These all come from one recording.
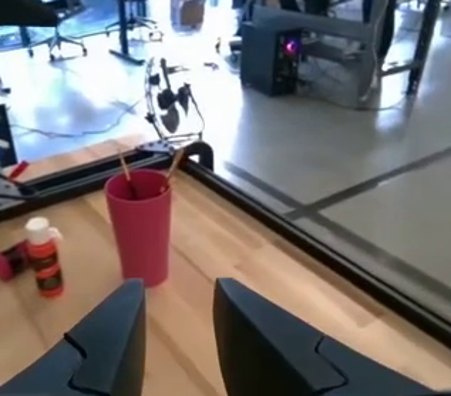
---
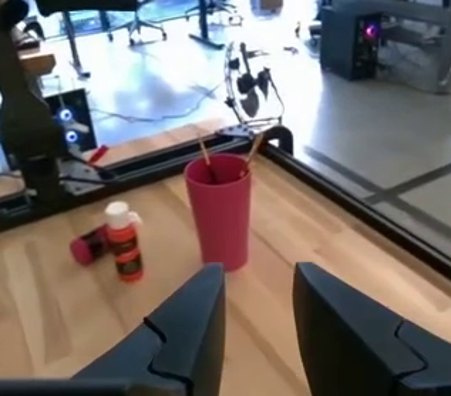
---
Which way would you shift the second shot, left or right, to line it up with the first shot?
left
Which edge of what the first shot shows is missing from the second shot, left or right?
right
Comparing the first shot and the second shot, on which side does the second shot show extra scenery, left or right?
left
